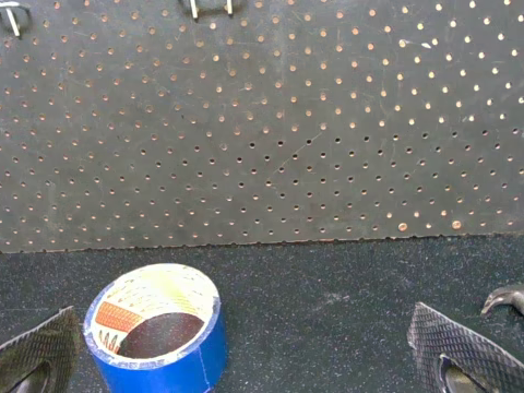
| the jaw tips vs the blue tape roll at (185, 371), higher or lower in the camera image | higher |
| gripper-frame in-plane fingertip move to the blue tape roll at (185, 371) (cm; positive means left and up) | (+4, -13) |
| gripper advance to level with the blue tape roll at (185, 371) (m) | 0.07 |
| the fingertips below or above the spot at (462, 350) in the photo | above |
